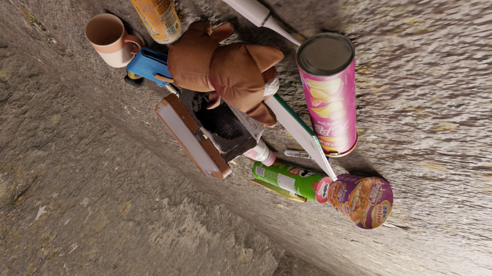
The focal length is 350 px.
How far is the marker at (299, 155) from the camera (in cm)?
82.3
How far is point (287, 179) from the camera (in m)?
0.921
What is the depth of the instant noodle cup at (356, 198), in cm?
74.2
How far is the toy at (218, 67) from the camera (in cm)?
54.3
